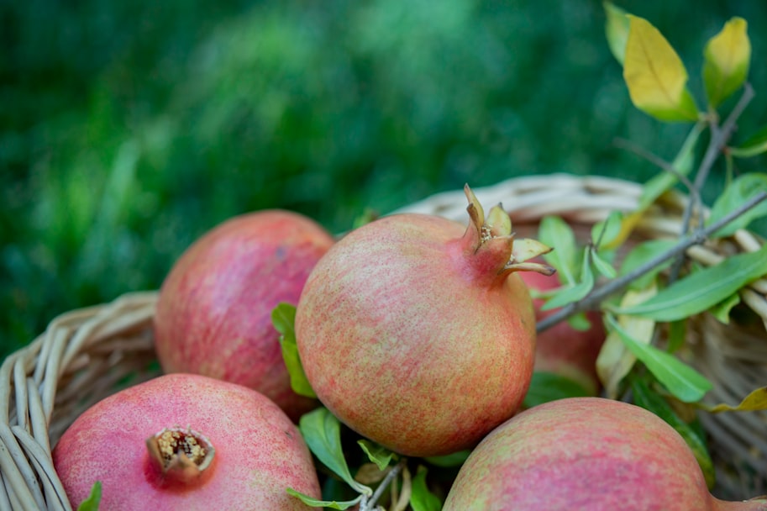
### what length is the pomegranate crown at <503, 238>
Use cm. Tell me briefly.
Maybe 3.9 cm.

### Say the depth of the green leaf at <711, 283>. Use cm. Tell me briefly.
About 47.3 cm.

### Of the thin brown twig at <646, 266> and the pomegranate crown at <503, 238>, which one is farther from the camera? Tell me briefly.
The more distant is the thin brown twig.

